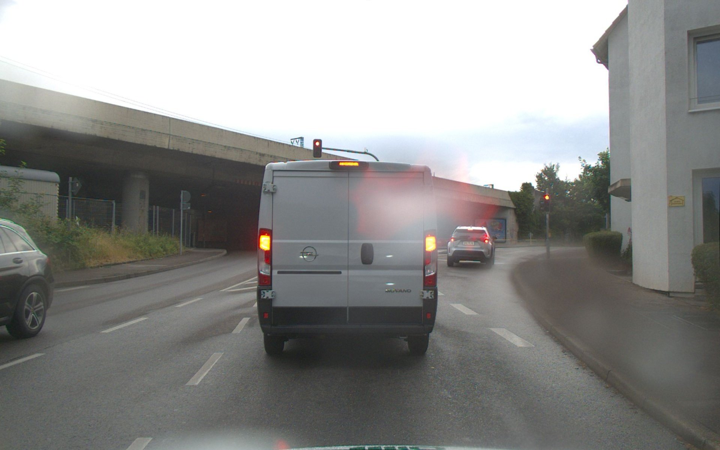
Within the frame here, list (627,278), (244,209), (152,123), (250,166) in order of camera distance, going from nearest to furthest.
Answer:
(627,278) → (152,123) → (250,166) → (244,209)

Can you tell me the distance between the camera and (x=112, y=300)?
13050mm

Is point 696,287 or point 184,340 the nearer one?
point 184,340

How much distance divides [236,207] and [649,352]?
60.8 metres

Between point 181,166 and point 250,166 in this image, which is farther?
point 250,166

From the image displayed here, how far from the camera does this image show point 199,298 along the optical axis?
1314 centimetres

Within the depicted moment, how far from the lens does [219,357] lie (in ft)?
23.1

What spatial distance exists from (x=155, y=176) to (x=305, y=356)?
35.6 meters

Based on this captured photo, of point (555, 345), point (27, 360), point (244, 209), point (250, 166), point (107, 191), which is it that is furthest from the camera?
point (244, 209)

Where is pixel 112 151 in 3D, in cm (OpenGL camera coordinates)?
(-1447, 381, -3459)

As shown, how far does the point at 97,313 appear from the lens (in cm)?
1117

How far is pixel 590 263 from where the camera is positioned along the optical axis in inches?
896

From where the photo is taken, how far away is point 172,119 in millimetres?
34891

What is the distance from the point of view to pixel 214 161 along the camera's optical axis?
38932 mm

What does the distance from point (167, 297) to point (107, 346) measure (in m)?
5.55

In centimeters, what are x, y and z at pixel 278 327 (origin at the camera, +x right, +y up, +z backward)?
(-94, -109, -656)

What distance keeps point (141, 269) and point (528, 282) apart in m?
13.1

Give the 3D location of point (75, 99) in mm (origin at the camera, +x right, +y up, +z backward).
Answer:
(-14558, 5842, -30358)

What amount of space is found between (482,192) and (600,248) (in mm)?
45127

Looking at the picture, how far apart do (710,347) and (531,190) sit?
69.6 meters

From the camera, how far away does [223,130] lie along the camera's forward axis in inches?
1488

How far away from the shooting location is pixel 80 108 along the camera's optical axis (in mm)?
30505

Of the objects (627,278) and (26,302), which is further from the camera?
(627,278)
